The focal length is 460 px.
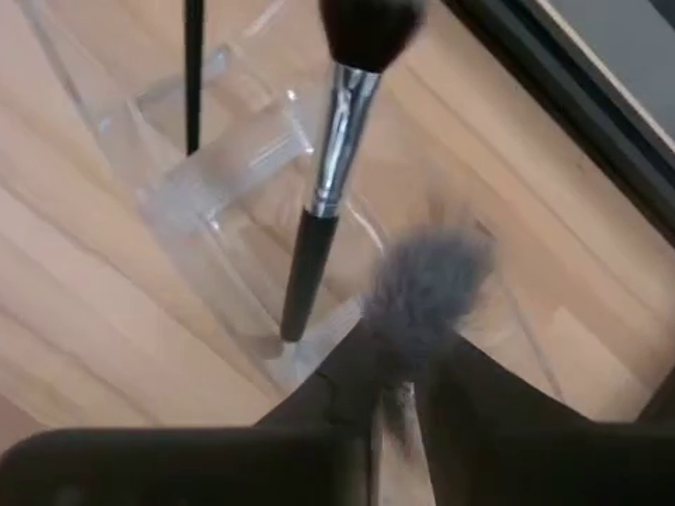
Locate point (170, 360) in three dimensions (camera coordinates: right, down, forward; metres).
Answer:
(-0.069, 0.045, 0.192)

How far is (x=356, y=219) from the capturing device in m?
0.203

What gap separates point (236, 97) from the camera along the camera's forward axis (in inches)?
7.68

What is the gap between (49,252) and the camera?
18.4 centimetres

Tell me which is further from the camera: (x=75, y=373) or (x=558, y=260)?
(x=558, y=260)

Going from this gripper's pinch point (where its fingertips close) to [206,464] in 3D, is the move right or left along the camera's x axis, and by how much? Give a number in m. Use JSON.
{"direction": "left", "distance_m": 0.025}

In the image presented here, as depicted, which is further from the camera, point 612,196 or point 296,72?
point 612,196

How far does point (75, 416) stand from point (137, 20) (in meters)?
0.163

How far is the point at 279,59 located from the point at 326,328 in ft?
0.389

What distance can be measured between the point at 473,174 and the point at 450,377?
155 mm

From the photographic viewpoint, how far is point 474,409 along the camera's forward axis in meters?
0.066

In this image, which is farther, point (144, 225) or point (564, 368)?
point (564, 368)

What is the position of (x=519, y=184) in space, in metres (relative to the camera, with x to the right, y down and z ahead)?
(0.088, -0.033, 0.216)

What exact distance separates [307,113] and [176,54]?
5.9 centimetres

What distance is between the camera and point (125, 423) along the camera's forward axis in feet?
0.620

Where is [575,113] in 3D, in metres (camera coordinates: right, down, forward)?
(0.112, -0.065, 0.208)

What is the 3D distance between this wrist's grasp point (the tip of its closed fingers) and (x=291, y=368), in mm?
102

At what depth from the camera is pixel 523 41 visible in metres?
0.199

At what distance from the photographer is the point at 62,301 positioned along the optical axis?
185mm

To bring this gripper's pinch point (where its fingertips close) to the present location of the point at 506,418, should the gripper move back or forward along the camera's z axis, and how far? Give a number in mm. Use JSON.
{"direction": "back", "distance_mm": 49}

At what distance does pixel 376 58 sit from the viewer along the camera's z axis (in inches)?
4.25

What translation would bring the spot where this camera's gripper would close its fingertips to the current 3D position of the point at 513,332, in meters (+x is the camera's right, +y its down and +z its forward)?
(0.070, 0.019, 0.107)

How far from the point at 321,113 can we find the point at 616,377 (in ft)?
0.643

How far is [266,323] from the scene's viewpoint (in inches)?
7.78
